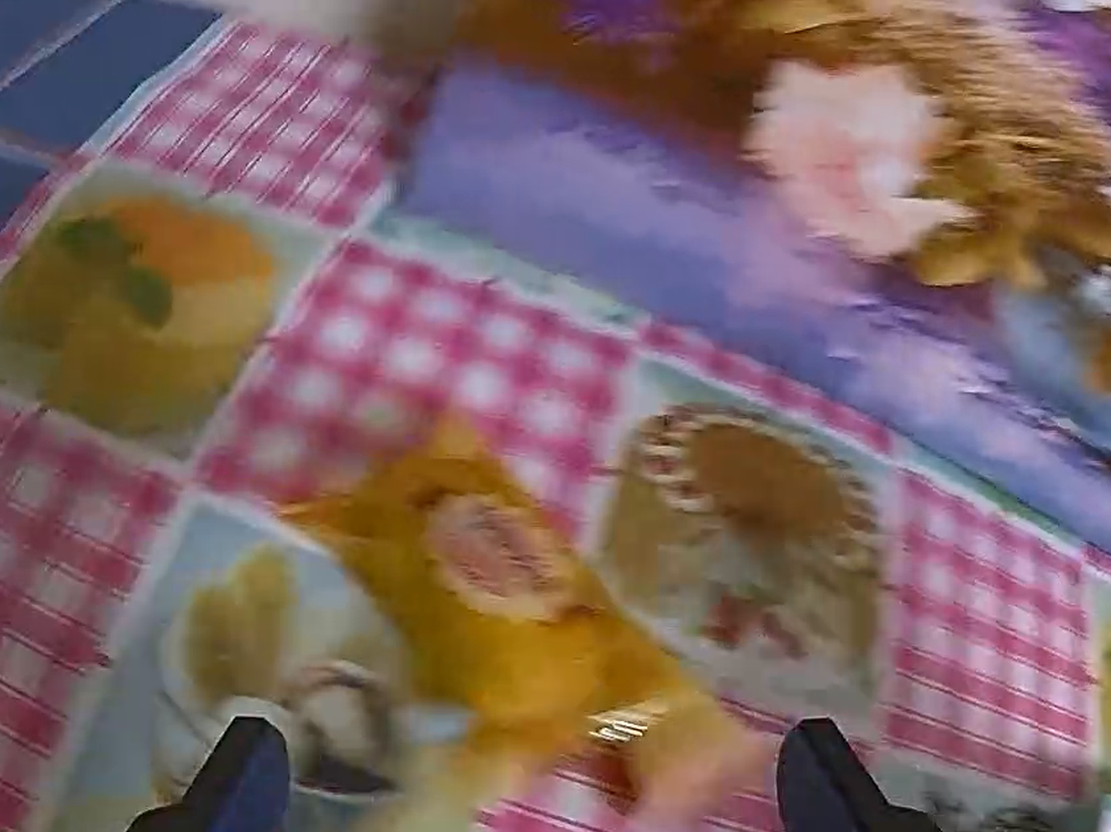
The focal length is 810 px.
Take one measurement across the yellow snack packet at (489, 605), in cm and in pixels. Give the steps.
Physical size ≈ 12.8 cm
Edge pixels: (366, 474), (684, 814)
Size in pixels = √((684 - 366)² + (814 - 474)²) = 466 px
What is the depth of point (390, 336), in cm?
28.7
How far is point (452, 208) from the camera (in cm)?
31.2
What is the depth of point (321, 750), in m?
0.219
